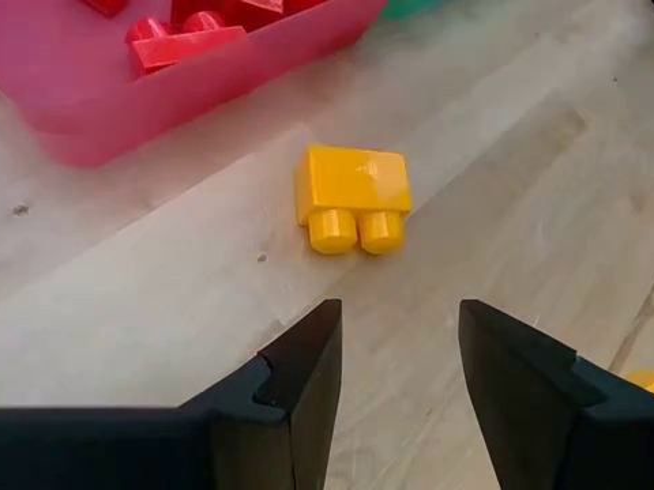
In this image, which is closer: the surface at [335, 451] or the surface at [458, 67]?
a. the surface at [335, 451] b. the surface at [458, 67]
a
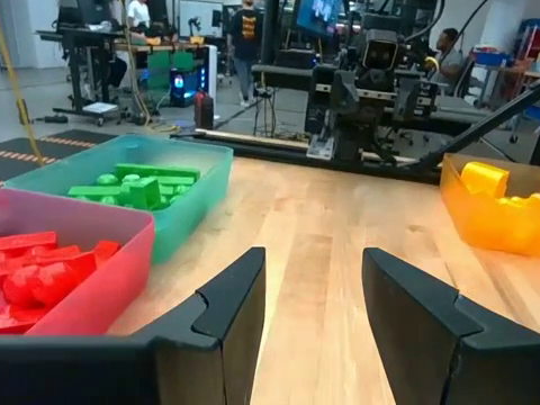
In this image, which is closer: the surface at [497, 53] or the surface at [262, 65]?
a. the surface at [262, 65] b. the surface at [497, 53]
a
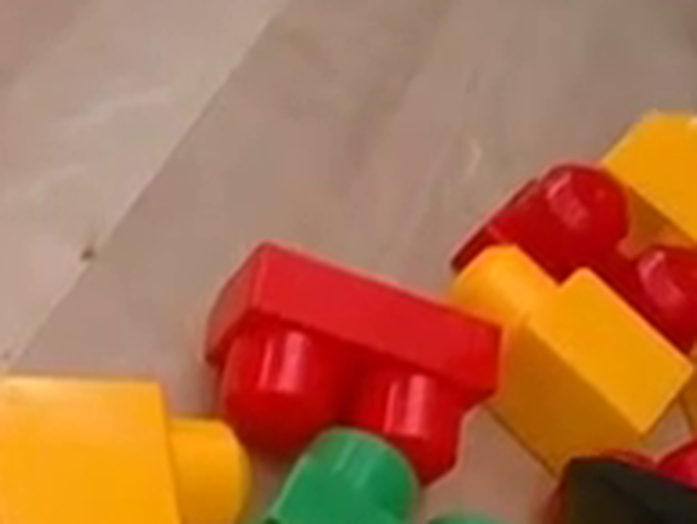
In this image, which is closer: the surface at [388, 149] or the surface at [500, 460]?
a. the surface at [388, 149] b. the surface at [500, 460]
b
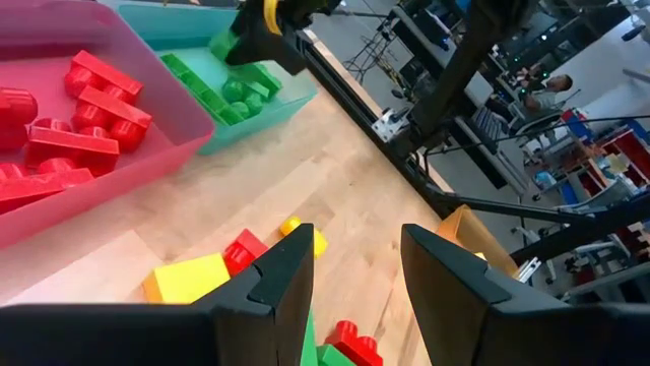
In this image, which is closer: the surface at [268, 88] or the surface at [379, 129]?
a. the surface at [268, 88] b. the surface at [379, 129]
a
